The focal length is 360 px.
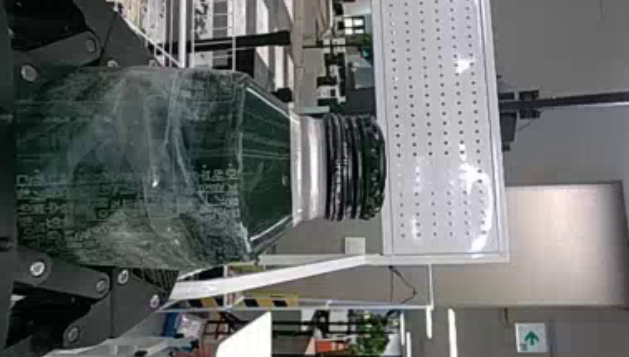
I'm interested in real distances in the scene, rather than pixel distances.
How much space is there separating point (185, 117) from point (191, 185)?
0.70 inches

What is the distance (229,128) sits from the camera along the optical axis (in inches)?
3.52

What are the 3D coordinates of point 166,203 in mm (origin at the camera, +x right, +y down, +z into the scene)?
(-37, 6, 90)

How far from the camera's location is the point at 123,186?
0.291 ft

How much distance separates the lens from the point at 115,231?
0.092 metres

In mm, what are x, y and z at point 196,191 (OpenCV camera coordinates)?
(-29, 3, 89)

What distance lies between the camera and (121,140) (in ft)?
0.298

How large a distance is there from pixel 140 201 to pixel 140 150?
1.3 cm

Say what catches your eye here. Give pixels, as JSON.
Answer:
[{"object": "black-capped bottle", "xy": [268, 155]}]

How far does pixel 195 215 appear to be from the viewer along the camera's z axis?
3.58 inches

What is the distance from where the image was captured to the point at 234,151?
0.089 metres

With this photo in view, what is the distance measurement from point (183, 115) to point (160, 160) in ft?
0.042

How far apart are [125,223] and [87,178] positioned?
0.048 ft

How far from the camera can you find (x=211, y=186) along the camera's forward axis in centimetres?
8.9

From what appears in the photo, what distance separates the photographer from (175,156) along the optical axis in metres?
0.090
